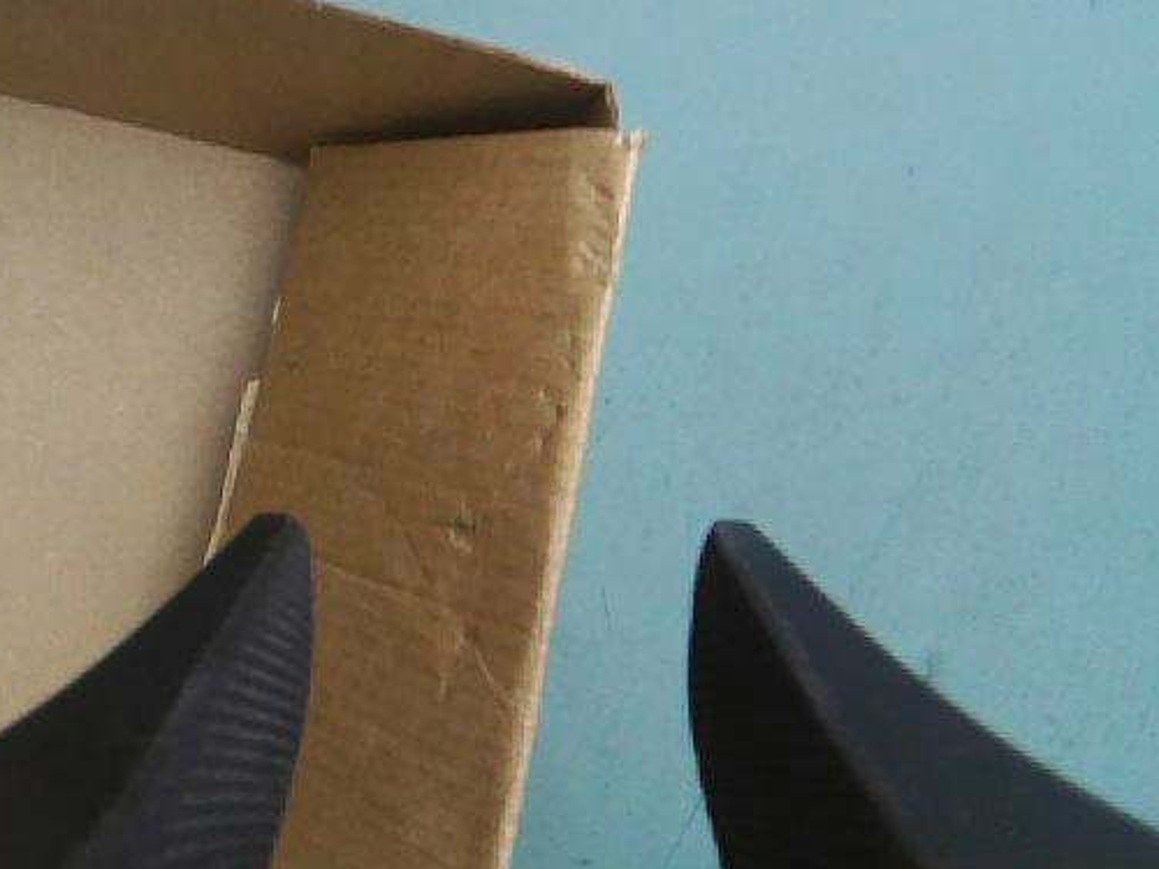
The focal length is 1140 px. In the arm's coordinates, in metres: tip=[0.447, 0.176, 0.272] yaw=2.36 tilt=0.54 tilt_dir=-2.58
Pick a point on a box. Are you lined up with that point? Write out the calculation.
Box: at (147, 253)
Where the gripper would land: (395, 531)
Gap right in the picture ~ -0.065 m
Gap up in the picture ~ 0.068 m
Picture right, in the arm's axes = (cos(yaw), sin(yaw)) = (cos(2.36), sin(2.36)) = (-0.710, 0.704)
Picture up, in the arm's axes = (-sin(yaw), cos(yaw)) = (-0.704, -0.710)
Move = gap right * picture right + gap up * picture up = -0.065 * (-0.710, 0.704) + 0.068 * (-0.704, -0.710) = (-0.002, -0.094) m
New position = tip + move = (0.447, 0.176) + (-0.002, -0.094) = (0.445, 0.082) m
Distance to move = sqrt((-0.002)**2 + (-0.094)**2) = 0.094 m
Lined up (within 0.02 m)? 0.094 >= 0.02, so no
